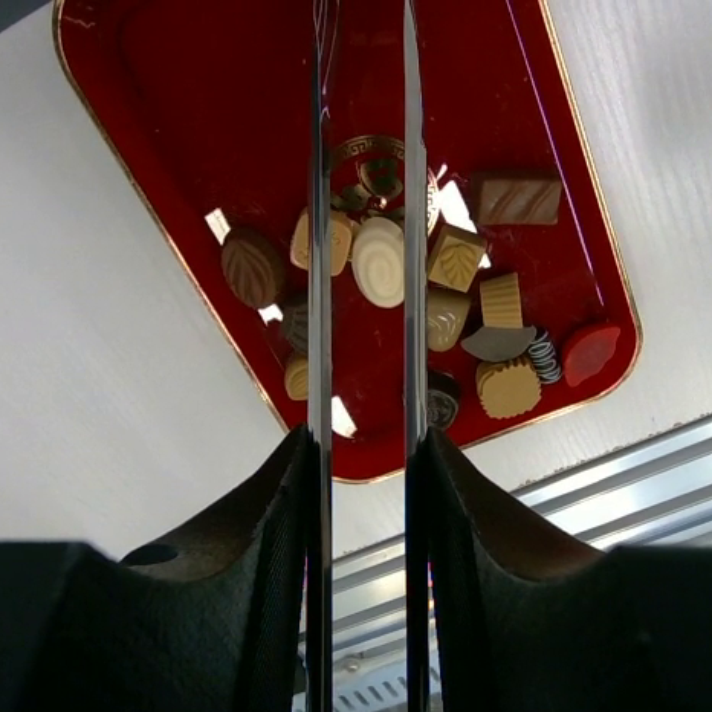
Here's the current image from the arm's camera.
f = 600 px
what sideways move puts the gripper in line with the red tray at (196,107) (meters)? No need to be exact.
0.07 to the left
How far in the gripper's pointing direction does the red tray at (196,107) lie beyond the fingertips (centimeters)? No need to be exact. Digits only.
15
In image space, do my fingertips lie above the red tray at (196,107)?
no
